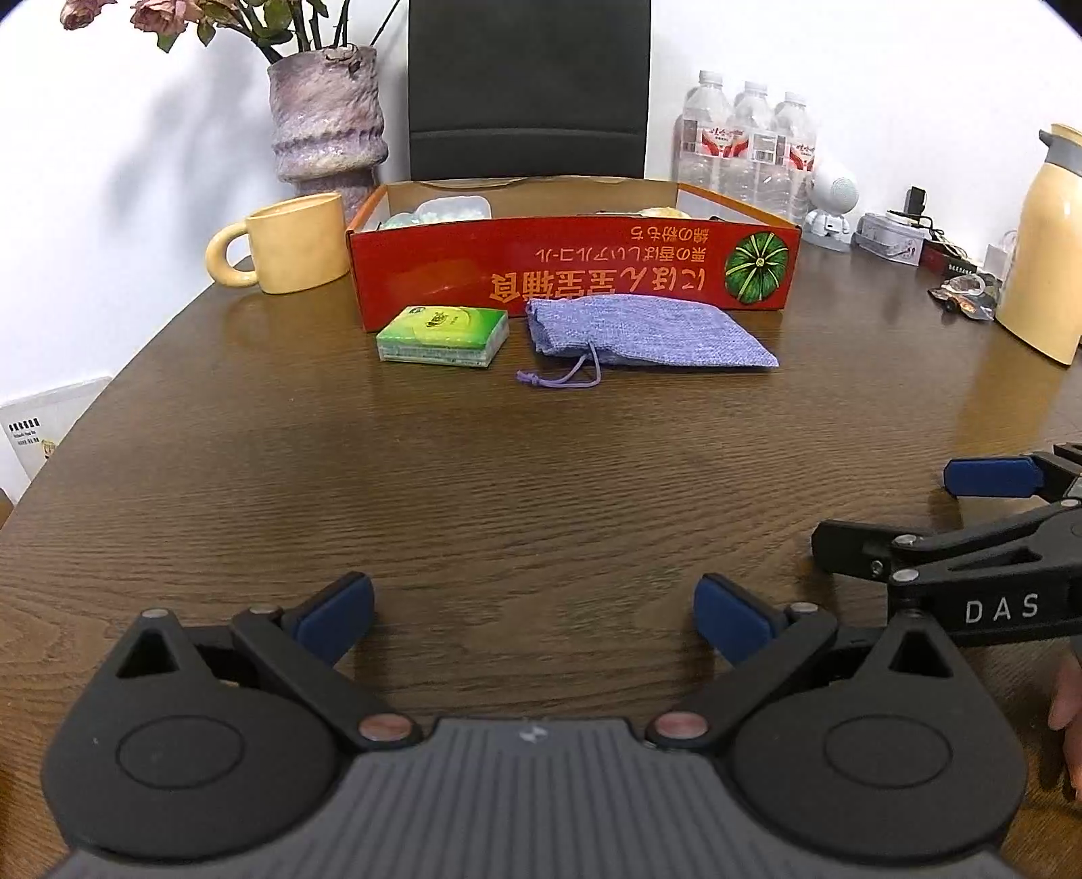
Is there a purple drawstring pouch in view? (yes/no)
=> yes
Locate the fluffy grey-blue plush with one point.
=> There isn't a fluffy grey-blue plush in this view.
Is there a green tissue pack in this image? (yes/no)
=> yes
